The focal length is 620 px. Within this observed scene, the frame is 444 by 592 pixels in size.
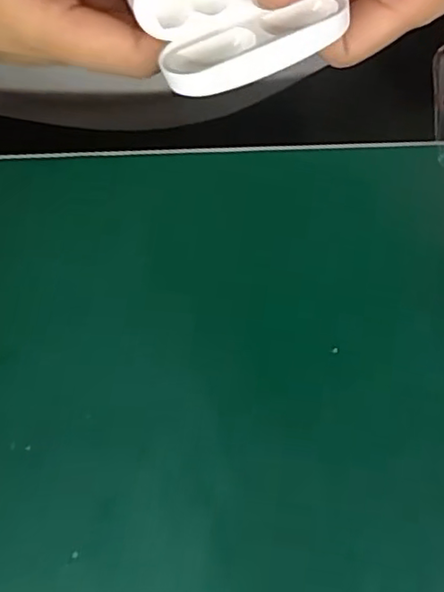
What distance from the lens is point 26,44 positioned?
19.4 cm

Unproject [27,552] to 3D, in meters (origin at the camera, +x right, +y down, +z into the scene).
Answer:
(-0.046, 0.061, 0.193)

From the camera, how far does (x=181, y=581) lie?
0.186 meters

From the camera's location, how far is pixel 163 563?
0.187m

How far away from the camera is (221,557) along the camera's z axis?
0.615 feet

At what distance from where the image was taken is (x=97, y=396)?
20.2 cm

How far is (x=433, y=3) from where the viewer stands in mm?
189

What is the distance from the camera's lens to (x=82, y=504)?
0.193 meters

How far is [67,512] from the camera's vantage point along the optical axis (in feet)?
0.633

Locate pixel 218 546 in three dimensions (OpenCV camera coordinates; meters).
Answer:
(0.002, 0.063, 0.188)

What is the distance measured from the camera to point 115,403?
202 millimetres
